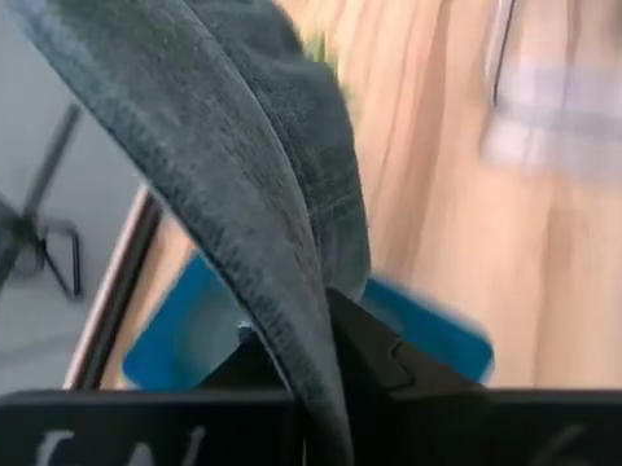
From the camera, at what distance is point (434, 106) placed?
471mm

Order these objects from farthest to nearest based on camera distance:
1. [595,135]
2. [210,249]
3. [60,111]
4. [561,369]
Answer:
[60,111], [595,135], [561,369], [210,249]

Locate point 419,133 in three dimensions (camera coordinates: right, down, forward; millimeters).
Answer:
(115, -106, 462)

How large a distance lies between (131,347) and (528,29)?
1.756 feet

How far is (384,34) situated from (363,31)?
0.025 meters

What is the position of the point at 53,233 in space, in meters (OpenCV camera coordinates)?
(-0.936, 0.002, 1.445)

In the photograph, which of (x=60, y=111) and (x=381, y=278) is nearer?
(x=381, y=278)

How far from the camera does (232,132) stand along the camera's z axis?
0.079 meters

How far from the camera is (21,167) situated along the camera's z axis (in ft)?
5.184

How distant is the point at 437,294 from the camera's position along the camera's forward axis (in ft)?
1.325

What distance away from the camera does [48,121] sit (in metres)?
1.650

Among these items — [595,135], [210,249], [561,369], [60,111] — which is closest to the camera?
[210,249]

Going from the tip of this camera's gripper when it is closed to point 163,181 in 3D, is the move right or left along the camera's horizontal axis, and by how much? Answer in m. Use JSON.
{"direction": "left", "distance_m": 0.023}

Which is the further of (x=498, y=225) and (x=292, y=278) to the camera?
(x=498, y=225)

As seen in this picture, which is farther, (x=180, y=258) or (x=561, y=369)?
(x=180, y=258)

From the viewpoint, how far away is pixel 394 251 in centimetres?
42.2

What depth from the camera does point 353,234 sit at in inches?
5.77

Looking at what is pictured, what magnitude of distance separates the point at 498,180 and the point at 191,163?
42.5 centimetres

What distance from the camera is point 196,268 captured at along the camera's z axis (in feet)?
1.286

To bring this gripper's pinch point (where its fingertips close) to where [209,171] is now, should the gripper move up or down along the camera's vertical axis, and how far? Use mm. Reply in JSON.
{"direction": "up", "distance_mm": 30}

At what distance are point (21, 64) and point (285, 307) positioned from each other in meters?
2.303

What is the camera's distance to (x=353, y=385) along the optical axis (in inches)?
2.89

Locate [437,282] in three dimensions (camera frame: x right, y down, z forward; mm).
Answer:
(118, 47, 407)

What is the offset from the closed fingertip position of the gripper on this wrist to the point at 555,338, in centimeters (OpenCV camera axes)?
(21.1, 7.2, 27.1)

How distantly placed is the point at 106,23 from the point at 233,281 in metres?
0.044

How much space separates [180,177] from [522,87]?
49.4 centimetres

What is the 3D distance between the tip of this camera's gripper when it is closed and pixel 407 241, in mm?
328
